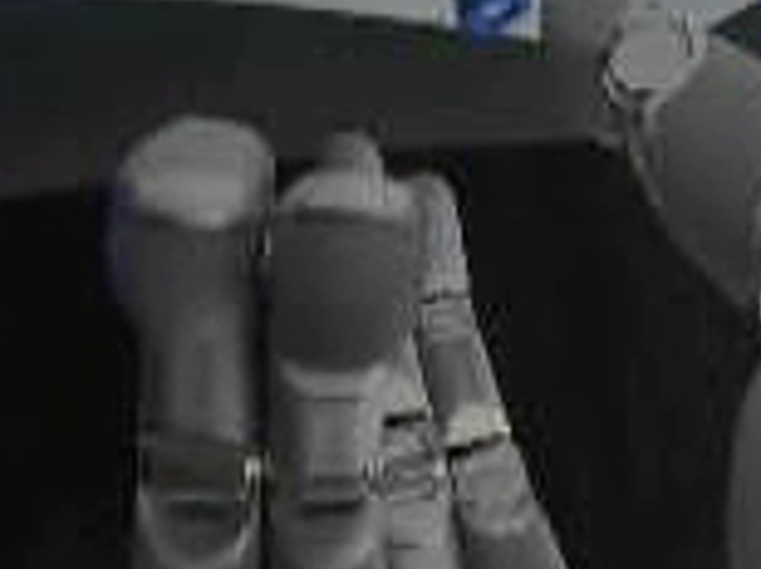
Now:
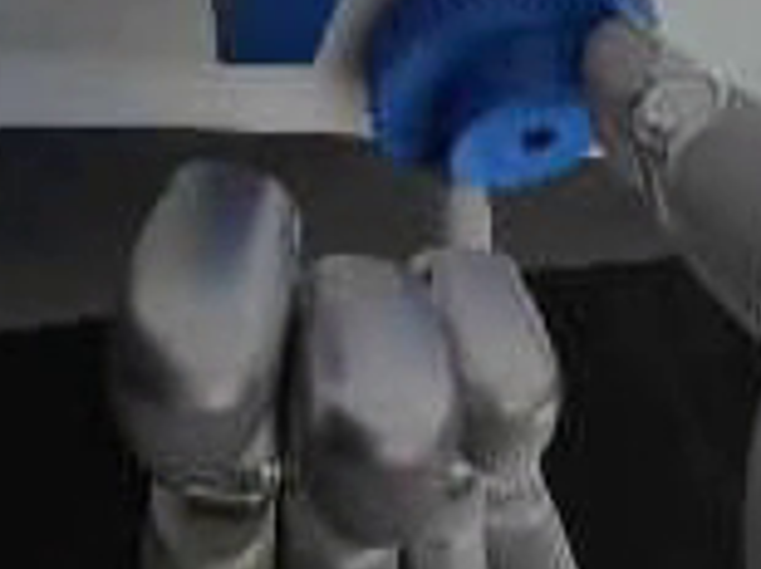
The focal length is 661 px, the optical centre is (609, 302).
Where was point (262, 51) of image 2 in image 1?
moved
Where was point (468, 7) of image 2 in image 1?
moved
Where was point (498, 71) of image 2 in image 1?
moved
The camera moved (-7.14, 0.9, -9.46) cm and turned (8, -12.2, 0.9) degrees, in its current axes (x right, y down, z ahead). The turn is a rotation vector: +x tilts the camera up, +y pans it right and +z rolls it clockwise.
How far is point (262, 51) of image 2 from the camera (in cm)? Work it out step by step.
Match in image 1: it moved, so can't triangulate
Depth ~ 7.2 cm
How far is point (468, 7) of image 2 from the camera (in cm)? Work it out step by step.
Match in image 1: it moved, so can't triangulate
Depth ~ 11.0 cm
